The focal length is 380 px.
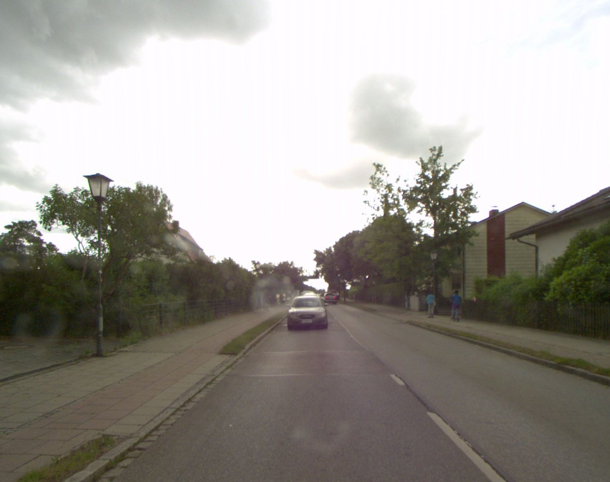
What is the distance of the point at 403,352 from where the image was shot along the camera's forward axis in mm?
10005

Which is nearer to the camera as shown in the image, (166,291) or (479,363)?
(479,363)

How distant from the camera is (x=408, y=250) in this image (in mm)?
30996

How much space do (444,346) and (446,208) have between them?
21.0m

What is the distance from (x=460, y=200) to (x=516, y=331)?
54.9ft

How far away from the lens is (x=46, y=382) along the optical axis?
672cm

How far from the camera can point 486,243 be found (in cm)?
3137

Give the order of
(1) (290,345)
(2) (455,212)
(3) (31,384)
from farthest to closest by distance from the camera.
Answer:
1. (2) (455,212)
2. (1) (290,345)
3. (3) (31,384)

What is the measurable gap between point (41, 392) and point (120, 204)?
23.0 ft

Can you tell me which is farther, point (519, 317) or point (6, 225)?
point (6, 225)

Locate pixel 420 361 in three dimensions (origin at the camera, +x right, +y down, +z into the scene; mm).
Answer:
(2737, 2861, 8610)

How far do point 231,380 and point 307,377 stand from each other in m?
1.49

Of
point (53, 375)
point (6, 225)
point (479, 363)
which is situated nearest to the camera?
point (53, 375)

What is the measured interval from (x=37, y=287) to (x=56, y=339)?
1.75 meters

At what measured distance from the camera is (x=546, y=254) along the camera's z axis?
66.4 ft

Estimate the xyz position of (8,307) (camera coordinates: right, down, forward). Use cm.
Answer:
(-910, 208, 1160)

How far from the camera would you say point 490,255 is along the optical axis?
31.2 metres

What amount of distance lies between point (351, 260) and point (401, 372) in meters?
54.9

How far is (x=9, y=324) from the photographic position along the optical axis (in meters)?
11.6

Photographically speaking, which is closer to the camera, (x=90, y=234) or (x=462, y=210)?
(x=90, y=234)

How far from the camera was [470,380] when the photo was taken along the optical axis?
6639 mm

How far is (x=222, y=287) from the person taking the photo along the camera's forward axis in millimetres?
23125

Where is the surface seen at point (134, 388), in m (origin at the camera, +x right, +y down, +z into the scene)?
(-3.00, 2.59, 6.38)
